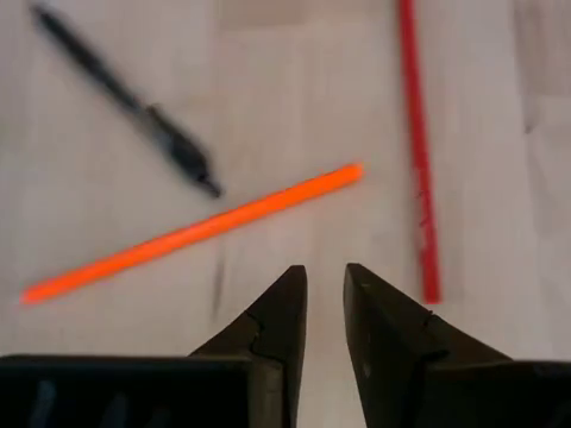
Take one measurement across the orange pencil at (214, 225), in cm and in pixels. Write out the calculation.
Real size ≈ 16.6 cm
Opposite edges: (21, 299), (362, 169)
Apparent size = sqrt((362 - 21)^2 + (299 - 169)^2) = 365 px
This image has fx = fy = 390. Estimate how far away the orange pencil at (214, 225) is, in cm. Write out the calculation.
Depth = focal length * real size / apparent size = 390 * 16.6 / 365 = 17.7 cm
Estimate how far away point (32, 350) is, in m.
0.174
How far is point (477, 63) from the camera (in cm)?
17.1
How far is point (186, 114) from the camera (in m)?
0.182
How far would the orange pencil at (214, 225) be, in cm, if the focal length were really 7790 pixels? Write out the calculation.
Depth = focal length * real size / apparent size = 7790 * 16.6 / 365 = 354.3 cm
